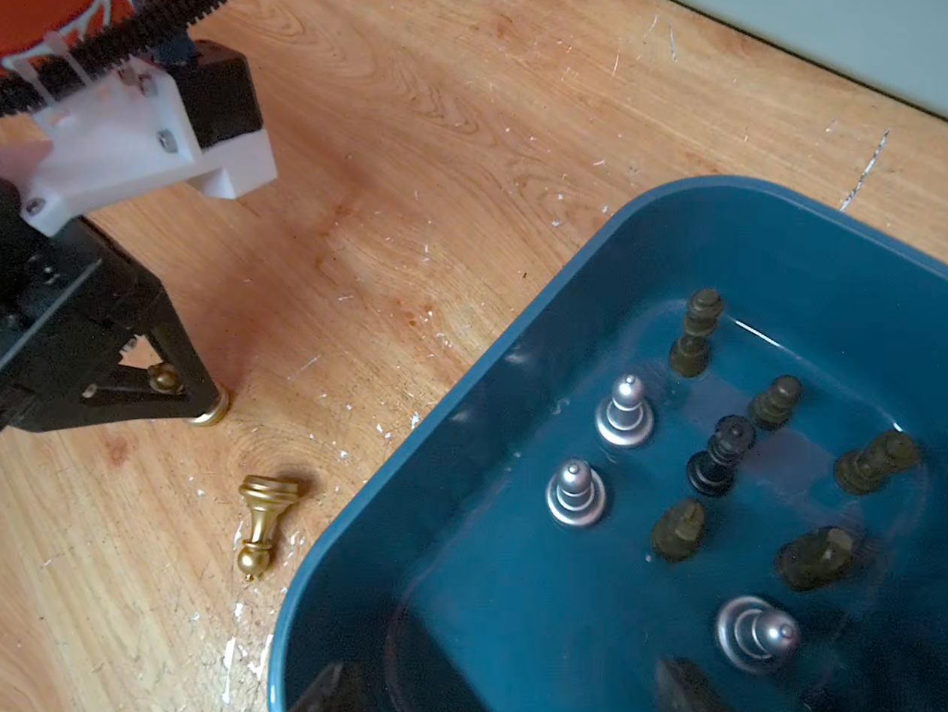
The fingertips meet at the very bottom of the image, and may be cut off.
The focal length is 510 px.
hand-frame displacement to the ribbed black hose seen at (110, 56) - left 12.1 centimetres, up 10.6 centimetres, forward 11.5 centimetres
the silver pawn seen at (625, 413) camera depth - 22.0 centimetres
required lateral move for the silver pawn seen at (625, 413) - right
